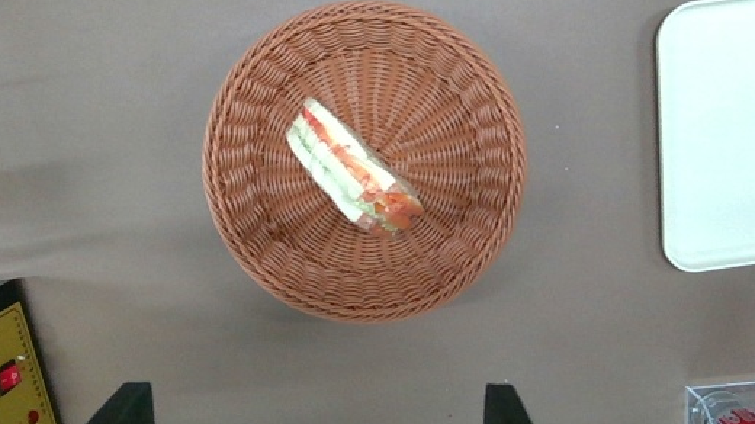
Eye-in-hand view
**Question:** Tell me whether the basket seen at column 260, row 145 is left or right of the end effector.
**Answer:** left

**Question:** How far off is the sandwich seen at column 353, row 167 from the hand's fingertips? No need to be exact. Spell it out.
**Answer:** three hundred thirteen millimetres

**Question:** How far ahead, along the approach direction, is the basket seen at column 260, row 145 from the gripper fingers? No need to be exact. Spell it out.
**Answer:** four hundred five millimetres

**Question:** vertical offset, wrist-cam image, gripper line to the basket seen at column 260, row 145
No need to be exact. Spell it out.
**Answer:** up: fifty-one millimetres

